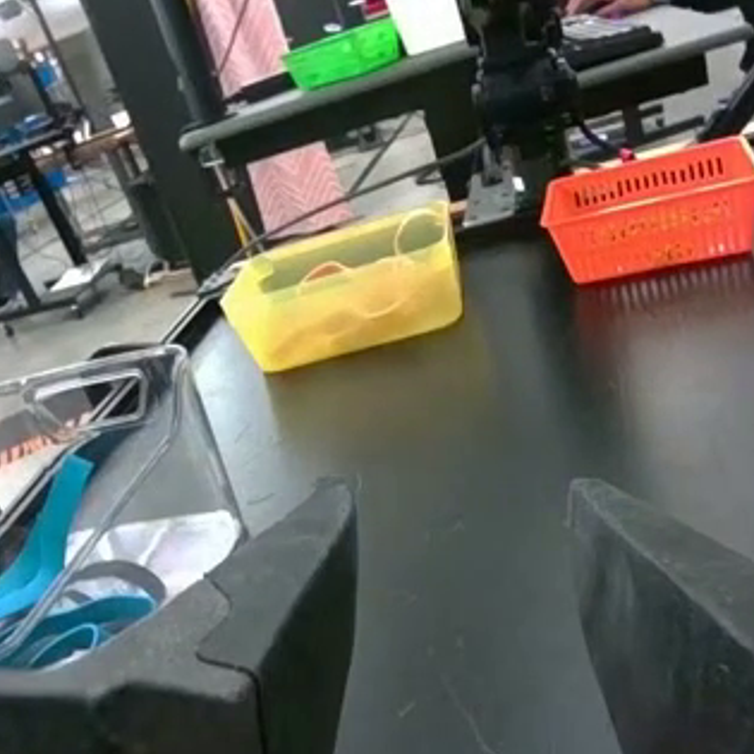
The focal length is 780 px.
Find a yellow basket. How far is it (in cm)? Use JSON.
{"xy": [353, 288], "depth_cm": 58.9}
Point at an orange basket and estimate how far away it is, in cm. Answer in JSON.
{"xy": [652, 214], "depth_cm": 54.1}
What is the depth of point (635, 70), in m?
1.032
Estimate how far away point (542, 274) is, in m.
0.629
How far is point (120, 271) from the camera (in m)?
4.764
